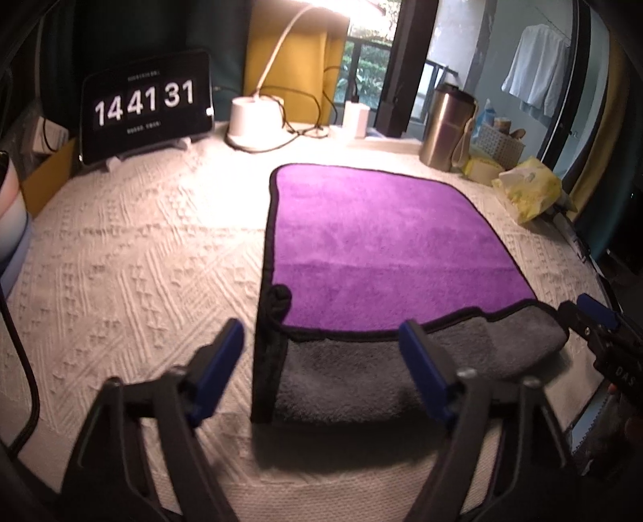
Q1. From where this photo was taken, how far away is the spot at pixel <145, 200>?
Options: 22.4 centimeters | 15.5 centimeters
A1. 22.4 centimeters

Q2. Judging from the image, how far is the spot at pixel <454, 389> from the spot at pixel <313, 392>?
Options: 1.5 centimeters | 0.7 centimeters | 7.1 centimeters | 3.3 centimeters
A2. 7.1 centimeters

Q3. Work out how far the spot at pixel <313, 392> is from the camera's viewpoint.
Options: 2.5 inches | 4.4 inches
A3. 4.4 inches

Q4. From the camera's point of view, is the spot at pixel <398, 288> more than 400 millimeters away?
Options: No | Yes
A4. No

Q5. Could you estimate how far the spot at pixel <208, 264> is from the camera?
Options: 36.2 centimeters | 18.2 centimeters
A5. 18.2 centimeters

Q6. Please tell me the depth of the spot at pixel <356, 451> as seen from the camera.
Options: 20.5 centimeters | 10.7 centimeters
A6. 10.7 centimeters

